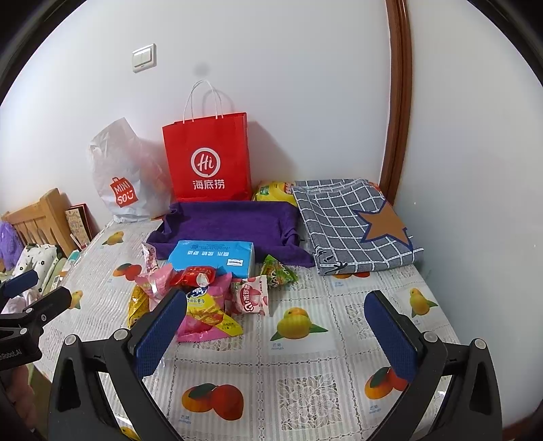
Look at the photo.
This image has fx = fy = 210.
Input: For this image, is the camera closer to pixel 407,120 or not, when compared with pixel 377,272? Return a boolean.
Output: False
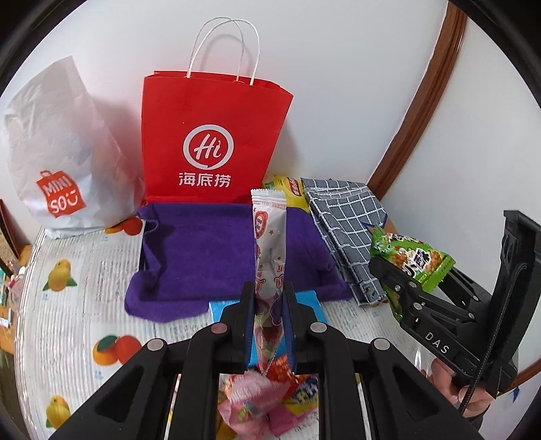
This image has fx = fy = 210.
Input: For this image, is the camera closer to pixel 306,309 or not, when compared with pixel 205,122? Return a boolean.
Output: True
